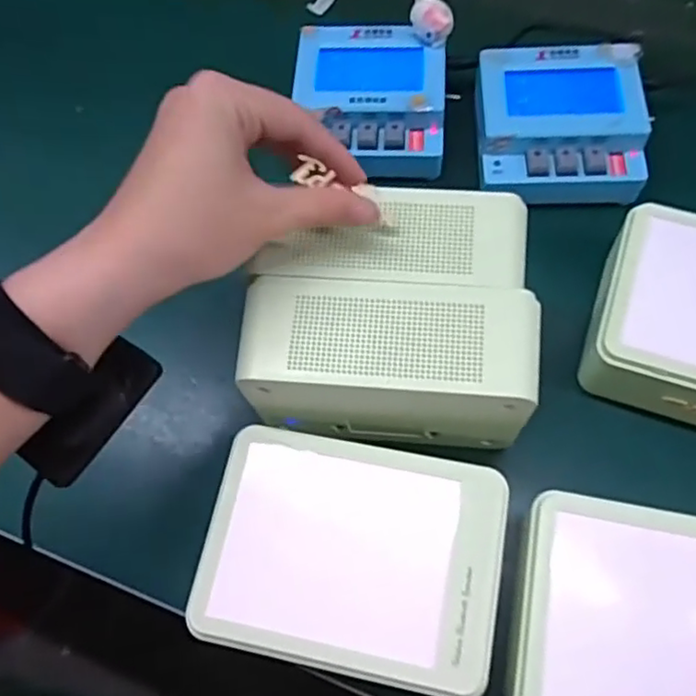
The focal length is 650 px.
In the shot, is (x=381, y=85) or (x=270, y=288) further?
(x=381, y=85)

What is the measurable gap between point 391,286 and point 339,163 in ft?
0.200

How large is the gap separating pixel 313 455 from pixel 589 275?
0.204 meters

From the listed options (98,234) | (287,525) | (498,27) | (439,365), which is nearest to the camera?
(98,234)

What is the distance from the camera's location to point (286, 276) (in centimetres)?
31.4

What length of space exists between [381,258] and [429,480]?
0.112 m

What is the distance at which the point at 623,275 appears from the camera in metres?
0.357

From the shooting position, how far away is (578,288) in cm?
39.9

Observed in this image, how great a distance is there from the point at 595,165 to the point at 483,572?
261mm

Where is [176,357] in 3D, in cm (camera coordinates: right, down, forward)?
(-10.7, 0.6, 40.4)

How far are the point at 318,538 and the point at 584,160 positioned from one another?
0.283 meters

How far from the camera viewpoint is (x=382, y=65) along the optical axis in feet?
1.448

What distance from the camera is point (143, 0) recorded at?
675mm

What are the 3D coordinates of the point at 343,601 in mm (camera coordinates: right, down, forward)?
(-2, 120, 308)

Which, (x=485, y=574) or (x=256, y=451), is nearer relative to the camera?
(x=485, y=574)

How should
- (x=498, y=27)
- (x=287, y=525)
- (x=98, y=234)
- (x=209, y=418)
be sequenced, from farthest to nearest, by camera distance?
(x=498, y=27)
(x=209, y=418)
(x=287, y=525)
(x=98, y=234)

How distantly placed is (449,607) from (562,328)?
18.3 centimetres

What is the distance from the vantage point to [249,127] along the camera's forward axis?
0.862 ft

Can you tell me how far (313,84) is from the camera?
1.440 feet

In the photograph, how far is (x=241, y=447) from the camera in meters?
0.335

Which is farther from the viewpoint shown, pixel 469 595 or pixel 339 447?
pixel 339 447

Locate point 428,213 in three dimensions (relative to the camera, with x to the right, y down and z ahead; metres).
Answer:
(0.040, -0.066, 0.320)

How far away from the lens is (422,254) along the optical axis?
31.3cm
